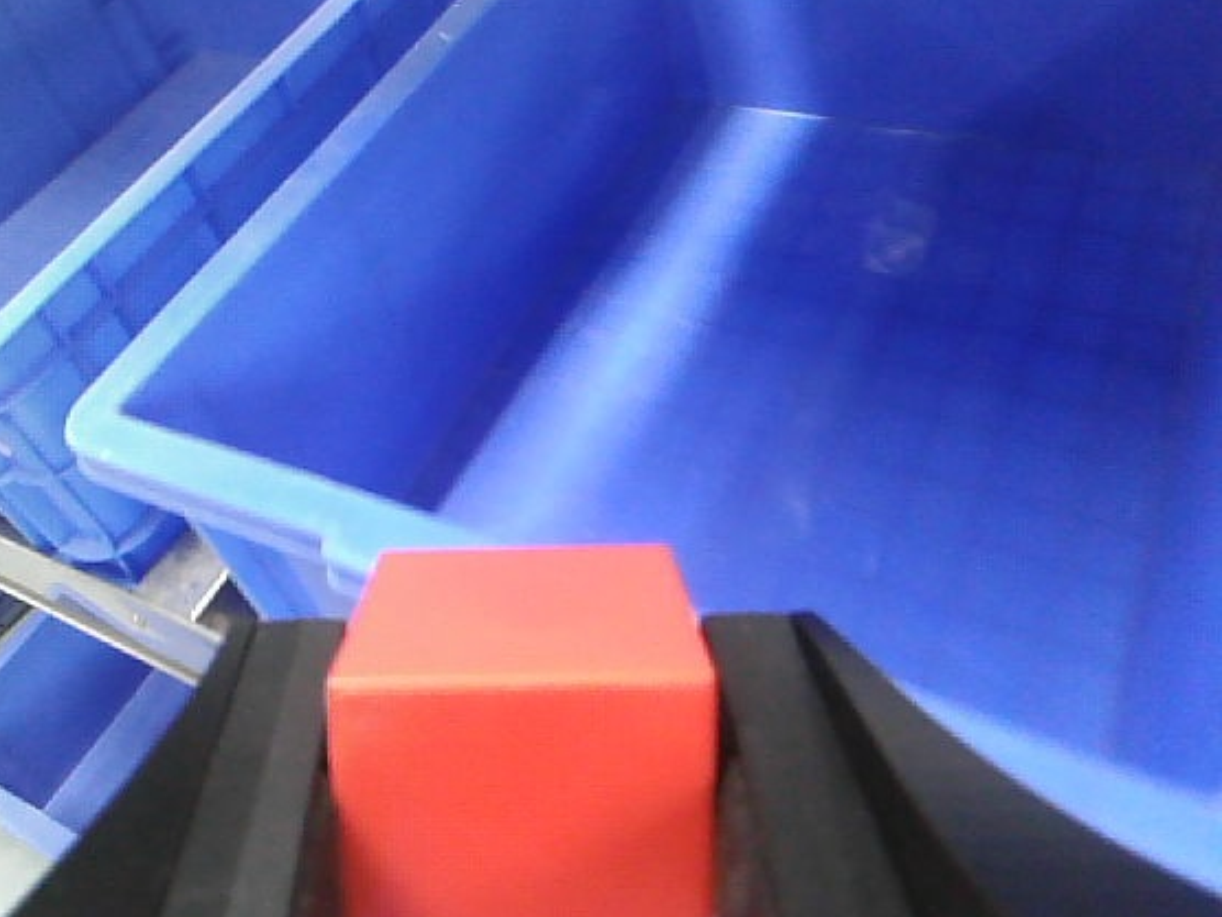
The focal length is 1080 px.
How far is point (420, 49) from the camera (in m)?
0.46
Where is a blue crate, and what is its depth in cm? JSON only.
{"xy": [231, 482], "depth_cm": 32.2}
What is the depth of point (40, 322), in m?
0.42
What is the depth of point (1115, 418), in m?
0.47
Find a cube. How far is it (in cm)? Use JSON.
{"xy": [519, 652], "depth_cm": 9.8}
